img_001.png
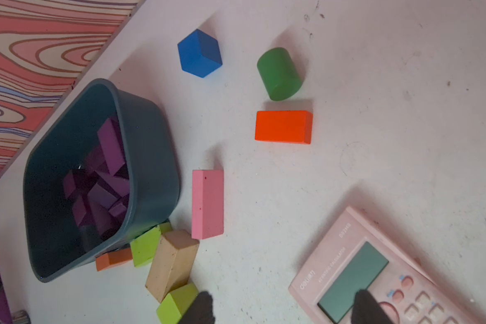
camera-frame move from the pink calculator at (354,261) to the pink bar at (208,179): 0.122 metres to the left, 0.048 metres up and 0.071 metres forward
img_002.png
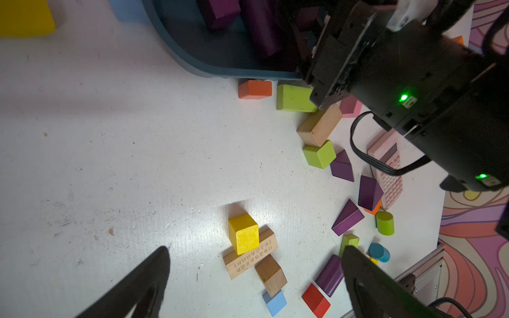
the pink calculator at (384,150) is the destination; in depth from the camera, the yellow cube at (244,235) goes farther
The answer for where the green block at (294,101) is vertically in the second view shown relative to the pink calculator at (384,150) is up.
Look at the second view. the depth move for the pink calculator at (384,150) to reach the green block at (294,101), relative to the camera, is closer
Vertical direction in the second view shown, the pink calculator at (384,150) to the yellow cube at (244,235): down.
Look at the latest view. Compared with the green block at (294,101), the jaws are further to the left in the image.
